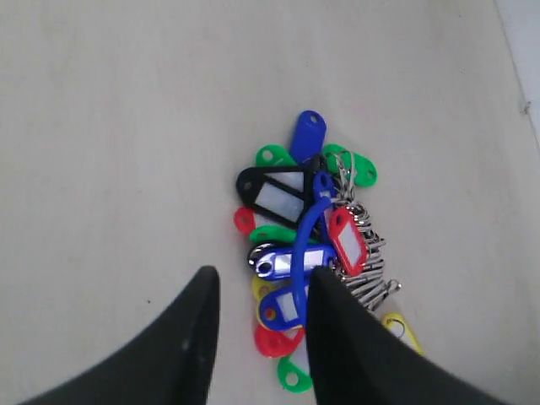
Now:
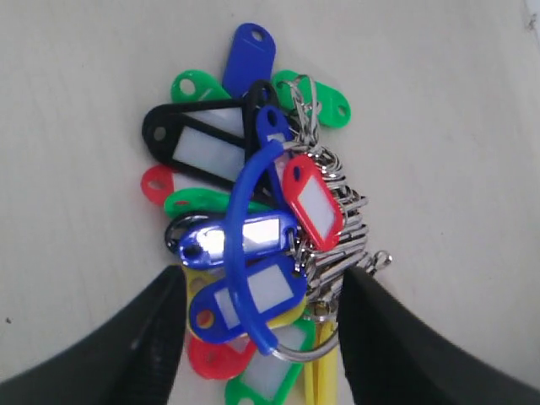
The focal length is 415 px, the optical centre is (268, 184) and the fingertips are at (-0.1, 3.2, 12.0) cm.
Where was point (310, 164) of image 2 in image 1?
[347, 214]
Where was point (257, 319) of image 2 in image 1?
[306, 316]
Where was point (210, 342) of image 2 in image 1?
[272, 330]
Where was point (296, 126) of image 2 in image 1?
[338, 185]
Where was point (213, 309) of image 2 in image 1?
[275, 308]
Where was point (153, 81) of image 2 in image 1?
[243, 145]
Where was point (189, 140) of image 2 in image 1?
[267, 191]
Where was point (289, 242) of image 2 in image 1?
[329, 267]
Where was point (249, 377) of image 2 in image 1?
[295, 357]
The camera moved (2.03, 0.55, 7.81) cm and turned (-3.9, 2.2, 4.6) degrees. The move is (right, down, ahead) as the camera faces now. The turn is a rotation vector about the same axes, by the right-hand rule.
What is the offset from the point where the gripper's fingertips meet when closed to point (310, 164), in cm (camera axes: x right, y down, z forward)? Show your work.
In image 1: (347, 214)
Lens distortion: small
Corrected for the turn = (347, 214) rotated by (3.9, -2.2, -4.6) degrees = (331, 180)
Shift in x = 331 - 310 = 21 px
Pixels from centre = 331 - 268 = 63 px
Depth = (focal length * move right - pixels from centre * move ahead) / shift = (415 * 2.03 - 63 * 7.81) / 21 = (842.45 - 492.03) / 21 = 350.42 / 21 = 16.7 cm
Right of the camera = (x - centre x) * depth / focal length = (310 - 268) * 16.7 / 415 = 1.7 cm
Down from the camera = (y - centre y) * depth / focal length = (164 - 184) * 16.7 / 415 = -0.8 cm
Offset = (right, down, depth) - fingertips = (1.7, -0.8, 16.7) - (-0.1, 3.2, 12.0) = (1.8, -4.0, 4.7) cm
Between the fingers? no
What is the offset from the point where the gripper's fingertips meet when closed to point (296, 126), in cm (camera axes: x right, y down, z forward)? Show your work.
In image 1: (338, 185)
Lens distortion: small
Corrected for the turn = (338, 185) rotated by (3.9, -2.2, -4.6) degrees = (321, 152)
Shift in y = 152 - 126 = 26 px
Pixels from centre = 152 - 184 = -32 px
Depth = (focal length * move down - pixels from centre * move ahead) / shift = (415 * 0.55 - (-32) * 7.81) / 26 = (228.25 - (-249.92)) / 26 = 478.17 / 26 = 18.4 cm
Right of the camera = (x - centre x) * depth / focal length = (296 - 268) * 18.4 / 415 = 1.2 cm
Down from the camera = (y - centre y) * depth / focal length = (126 - 184) * 18.4 / 415 = -2.6 cm
Offset = (right, down, depth) - fingertips = (1.2, -2.6, 18.4) - (-0.1, 3.2, 12.0) = (1.3, -5.8, 6.4) cm
Between the fingers? no
